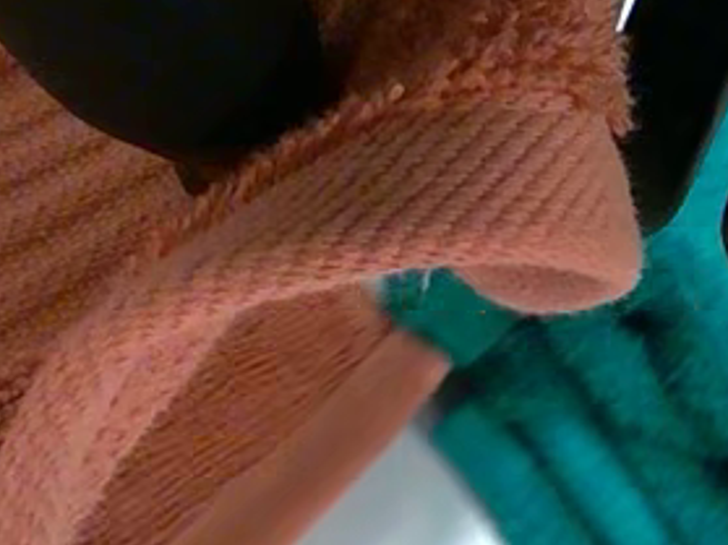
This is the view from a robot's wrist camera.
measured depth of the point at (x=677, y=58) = 0.132 m
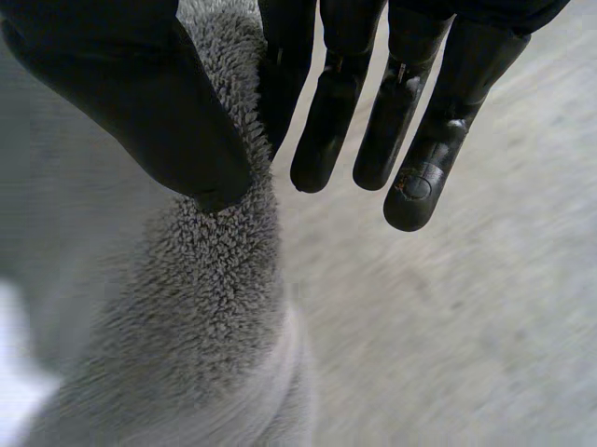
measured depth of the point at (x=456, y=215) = 0.621 m
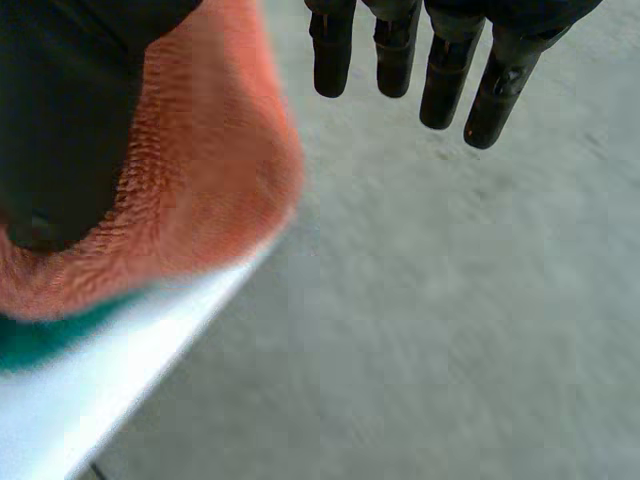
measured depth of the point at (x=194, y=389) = 0.728 m
